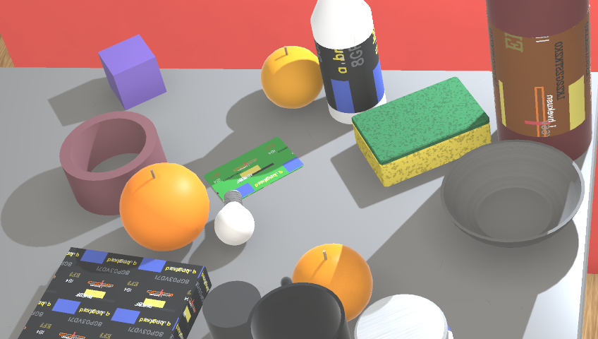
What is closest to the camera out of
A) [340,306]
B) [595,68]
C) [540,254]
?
[340,306]

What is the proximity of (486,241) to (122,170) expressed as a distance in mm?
353

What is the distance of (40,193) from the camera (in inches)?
50.14

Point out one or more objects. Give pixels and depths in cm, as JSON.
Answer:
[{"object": "bulb", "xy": [233, 220], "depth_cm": 115.0}, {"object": "cylinder", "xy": [230, 309], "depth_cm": 106.4}]

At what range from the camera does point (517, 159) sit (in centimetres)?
116.0

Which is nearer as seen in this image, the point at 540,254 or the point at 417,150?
the point at 540,254

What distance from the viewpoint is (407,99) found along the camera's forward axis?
1224mm

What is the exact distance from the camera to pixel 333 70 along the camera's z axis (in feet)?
4.008

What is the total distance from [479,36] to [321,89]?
0.441 m

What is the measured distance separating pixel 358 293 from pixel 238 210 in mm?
162

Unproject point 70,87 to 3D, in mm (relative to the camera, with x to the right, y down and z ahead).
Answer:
(-250, -89, 1388)

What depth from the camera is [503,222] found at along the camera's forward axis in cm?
113.2

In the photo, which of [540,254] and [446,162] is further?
[446,162]

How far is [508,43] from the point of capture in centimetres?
108.9

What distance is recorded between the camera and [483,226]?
1133 mm

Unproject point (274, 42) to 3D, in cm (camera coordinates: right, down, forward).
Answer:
(-3.4, -17.7, 177.0)

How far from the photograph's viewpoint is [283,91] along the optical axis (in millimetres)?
1261

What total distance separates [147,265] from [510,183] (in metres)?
0.337
